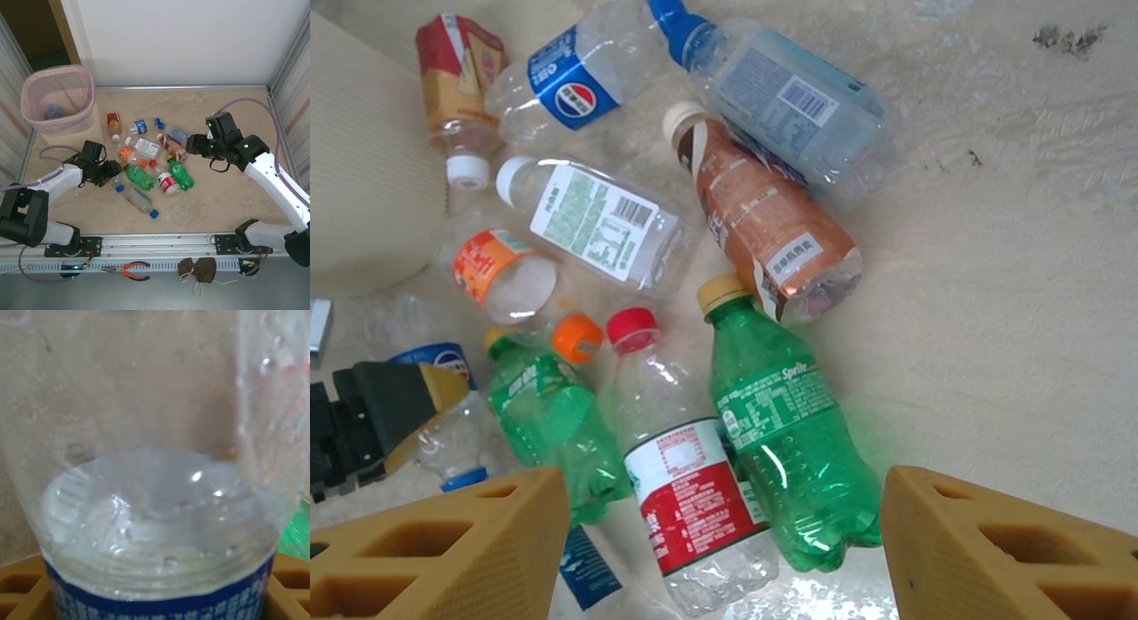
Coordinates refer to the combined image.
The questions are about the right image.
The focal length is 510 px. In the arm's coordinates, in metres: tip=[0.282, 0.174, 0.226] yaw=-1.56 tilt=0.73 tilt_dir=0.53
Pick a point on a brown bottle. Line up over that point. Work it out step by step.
Brown bottle: at (771, 232)
Where the gripper would land: (880, 418)
Error right in the picture ~ -0.041 m
Error up in the picture ~ 0.095 m
Picture right, in the arm's axes = (cos(yaw), sin(yaw)) = (cos(-1.56), sin(-1.56)) = (0.011, -1.000)
Picture up, in the arm's axes = (-sin(yaw), cos(yaw)) = (1.000, 0.011)
Move = error right * picture right + error up * picture up = -0.041 * (0.011, -1.000) + 0.095 * (1.000, 0.011) = (0.095, 0.042) m
Target = tip + move = (0.282, 0.174) + (0.095, 0.042) = (0.377, 0.216) m
Length of the move = sqrt(0.095**2 + 0.042**2) = 0.104 m
Lined up already (within 0.02 m)? 0.104 >= 0.02, so no
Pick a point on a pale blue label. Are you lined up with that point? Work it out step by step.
Pale blue label: at (789, 97)
Where the gripper would land: (880, 418)
Error right in the picture ~ -0.032 m
Error up in the picture ~ 0.170 m
Picture right, in the arm's axes = (cos(yaw), sin(yaw)) = (cos(-1.56), sin(-1.56)) = (0.011, -1.000)
Picture up, in the arm's axes = (-sin(yaw), cos(yaw)) = (1.000, 0.011)
Move = error right * picture right + error up * picture up = -0.032 * (0.011, -1.000) + 0.170 * (1.000, 0.011) = (0.170, 0.034) m
Target = tip + move = (0.282, 0.174) + (0.170, 0.034) = (0.452, 0.208) m
Length of the move = sqrt(0.170**2 + 0.034**2) = 0.173 m
Lined up (within 0.02 m)? 0.173 >= 0.02, so no
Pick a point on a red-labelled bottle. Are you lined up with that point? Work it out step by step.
Red-labelled bottle: at (692, 497)
Where the gripper would land: (880, 418)
Error right in the picture ~ -0.084 m
Error up in the picture ~ -0.038 m
Picture right, in the arm's axes = (cos(yaw), sin(yaw)) = (cos(-1.56), sin(-1.56)) = (0.011, -1.000)
Picture up, in the arm's axes = (-sin(yaw), cos(yaw)) = (1.000, 0.011)
Move = error right * picture right + error up * picture up = -0.084 * (0.011, -1.000) + (-0.038) * (1.000, 0.011) = (-0.039, 0.084) m
Target = tip + move = (0.282, 0.174) + (-0.039, 0.084) = (0.243, 0.258) m
Length of the move = sqrt((-0.039)**2 + 0.084**2) = 0.093 m
Lined up (within 0.02 m)? 0.093 >= 0.02, so no
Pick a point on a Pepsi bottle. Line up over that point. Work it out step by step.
Pepsi bottle: at (577, 84)
Where the gripper would land: (880, 418)
Error right in the picture ~ -0.182 m
Error up in the picture ~ 0.219 m
Picture right, in the arm's axes = (cos(yaw), sin(yaw)) = (cos(-1.56), sin(-1.56)) = (0.011, -1.000)
Picture up, in the arm's axes = (-sin(yaw), cos(yaw)) = (1.000, 0.011)
Move = error right * picture right + error up * picture up = -0.182 * (0.011, -1.000) + 0.219 * (1.000, 0.011) = (0.217, 0.184) m
Target = tip + move = (0.282, 0.174) + (0.217, 0.184) = (0.499, 0.358) m
Length of the move = sqrt(0.217**2 + 0.184**2) = 0.285 m
Lined up already (within 0.02 m)? 0.285 >= 0.02, so no
